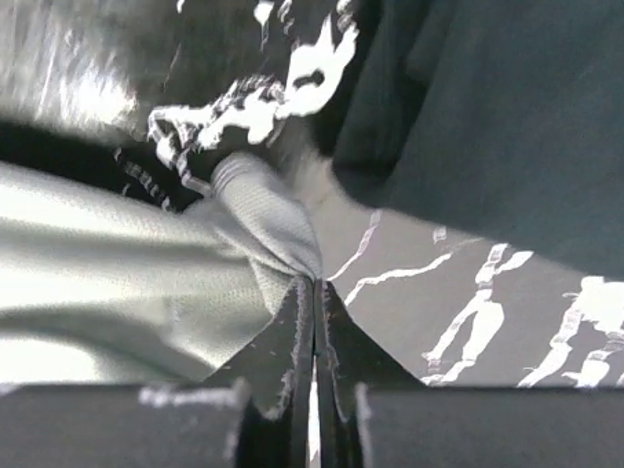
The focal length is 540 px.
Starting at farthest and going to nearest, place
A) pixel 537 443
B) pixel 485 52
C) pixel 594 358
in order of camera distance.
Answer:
pixel 594 358 → pixel 485 52 → pixel 537 443

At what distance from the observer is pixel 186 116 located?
156 mm

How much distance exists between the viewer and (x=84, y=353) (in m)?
0.17

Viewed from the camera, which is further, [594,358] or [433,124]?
[594,358]

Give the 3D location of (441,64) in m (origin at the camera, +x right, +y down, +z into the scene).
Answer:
(0.031, -0.040, 0.126)

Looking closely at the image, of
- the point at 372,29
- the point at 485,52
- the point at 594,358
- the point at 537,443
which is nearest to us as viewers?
the point at 537,443

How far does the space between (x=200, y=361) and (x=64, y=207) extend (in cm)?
6.8

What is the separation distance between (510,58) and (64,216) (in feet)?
0.40

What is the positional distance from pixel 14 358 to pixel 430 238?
14.0 centimetres

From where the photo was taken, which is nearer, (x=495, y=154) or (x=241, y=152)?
(x=495, y=154)

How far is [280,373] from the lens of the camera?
0.274 feet

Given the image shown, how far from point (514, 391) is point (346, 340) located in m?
0.07

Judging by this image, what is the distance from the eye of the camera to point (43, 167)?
0.15m

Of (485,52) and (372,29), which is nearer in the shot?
(485,52)

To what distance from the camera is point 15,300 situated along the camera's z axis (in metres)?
0.16

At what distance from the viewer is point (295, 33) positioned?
15.2cm

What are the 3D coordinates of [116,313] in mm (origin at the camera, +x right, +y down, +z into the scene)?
(-59, 24, 164)

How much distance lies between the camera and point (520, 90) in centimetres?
13.0

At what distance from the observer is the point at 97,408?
33 mm

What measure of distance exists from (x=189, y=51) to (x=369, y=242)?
86 mm

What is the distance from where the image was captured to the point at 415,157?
128 millimetres

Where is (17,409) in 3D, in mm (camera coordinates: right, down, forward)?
(-18, 11, 33)

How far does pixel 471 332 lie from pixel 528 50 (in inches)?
4.87
